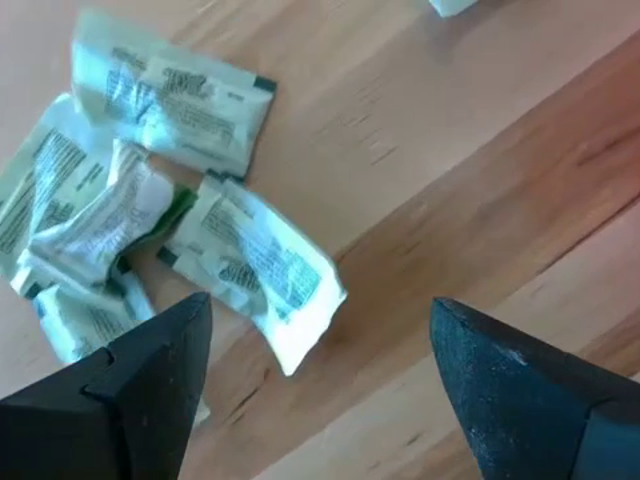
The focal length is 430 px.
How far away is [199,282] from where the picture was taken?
13.6 cm

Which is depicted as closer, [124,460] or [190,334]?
[124,460]

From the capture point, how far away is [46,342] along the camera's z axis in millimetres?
138

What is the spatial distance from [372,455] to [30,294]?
0.412 feet

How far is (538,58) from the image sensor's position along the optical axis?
0.463 ft

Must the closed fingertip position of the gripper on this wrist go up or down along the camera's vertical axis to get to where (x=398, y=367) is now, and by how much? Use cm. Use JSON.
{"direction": "down", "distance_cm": 2.1}

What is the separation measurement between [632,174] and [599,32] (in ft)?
0.150

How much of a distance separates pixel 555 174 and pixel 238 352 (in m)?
0.117

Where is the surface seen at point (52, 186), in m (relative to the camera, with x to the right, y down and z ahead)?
(-0.087, -0.018, 0.134)

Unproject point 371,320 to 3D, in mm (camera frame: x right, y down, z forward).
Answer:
(16, 26, 142)

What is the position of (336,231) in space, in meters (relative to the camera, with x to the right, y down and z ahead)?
(0.005, -0.003, 0.140)

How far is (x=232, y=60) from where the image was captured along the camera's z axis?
13.8cm

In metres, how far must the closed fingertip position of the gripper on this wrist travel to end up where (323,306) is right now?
0.014

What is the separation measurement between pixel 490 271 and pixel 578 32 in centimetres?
8.0

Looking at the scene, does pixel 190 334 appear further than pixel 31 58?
No

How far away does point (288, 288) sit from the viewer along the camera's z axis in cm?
13.2

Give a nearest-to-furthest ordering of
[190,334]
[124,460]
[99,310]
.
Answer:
[124,460] → [190,334] → [99,310]

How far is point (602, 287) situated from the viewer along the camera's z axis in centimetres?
14.4

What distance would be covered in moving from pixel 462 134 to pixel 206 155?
0.268ft

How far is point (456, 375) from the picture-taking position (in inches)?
3.79

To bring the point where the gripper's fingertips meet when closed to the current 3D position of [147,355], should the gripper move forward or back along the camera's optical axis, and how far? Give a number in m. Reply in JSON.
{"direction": "back", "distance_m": 0.039}

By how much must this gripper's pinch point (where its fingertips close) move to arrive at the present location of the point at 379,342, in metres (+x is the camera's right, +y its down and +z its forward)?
(0.017, 0.013, 0.032)

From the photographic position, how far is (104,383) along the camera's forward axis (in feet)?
0.199

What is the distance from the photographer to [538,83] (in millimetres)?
141

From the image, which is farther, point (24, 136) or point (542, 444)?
point (24, 136)

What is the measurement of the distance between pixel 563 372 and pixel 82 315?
13.1cm

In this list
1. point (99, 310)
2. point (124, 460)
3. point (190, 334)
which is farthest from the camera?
point (99, 310)
